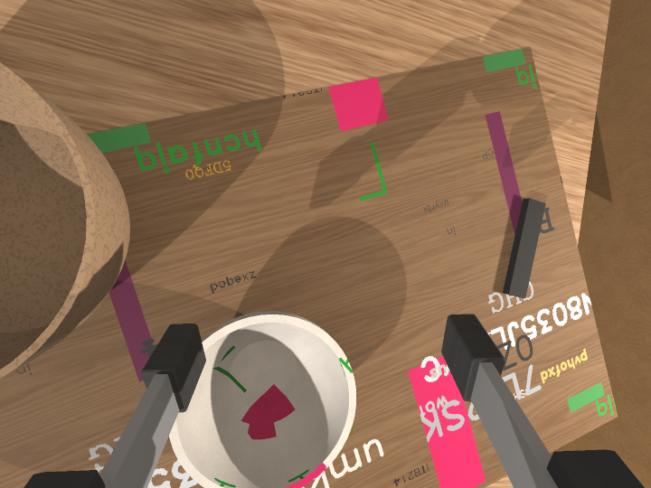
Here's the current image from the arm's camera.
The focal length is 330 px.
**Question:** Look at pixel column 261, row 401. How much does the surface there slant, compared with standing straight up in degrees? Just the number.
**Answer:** 90

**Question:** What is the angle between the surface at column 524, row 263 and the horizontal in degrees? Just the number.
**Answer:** 0

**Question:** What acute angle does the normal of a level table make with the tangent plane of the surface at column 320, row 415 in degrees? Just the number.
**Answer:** 27

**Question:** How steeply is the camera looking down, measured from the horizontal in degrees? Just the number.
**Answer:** 77

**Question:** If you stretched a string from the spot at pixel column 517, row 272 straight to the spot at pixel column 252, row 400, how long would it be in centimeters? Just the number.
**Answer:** 20

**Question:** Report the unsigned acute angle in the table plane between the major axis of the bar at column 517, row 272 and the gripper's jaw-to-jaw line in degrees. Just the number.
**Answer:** 74

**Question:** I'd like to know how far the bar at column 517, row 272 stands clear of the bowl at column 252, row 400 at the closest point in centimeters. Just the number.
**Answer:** 13

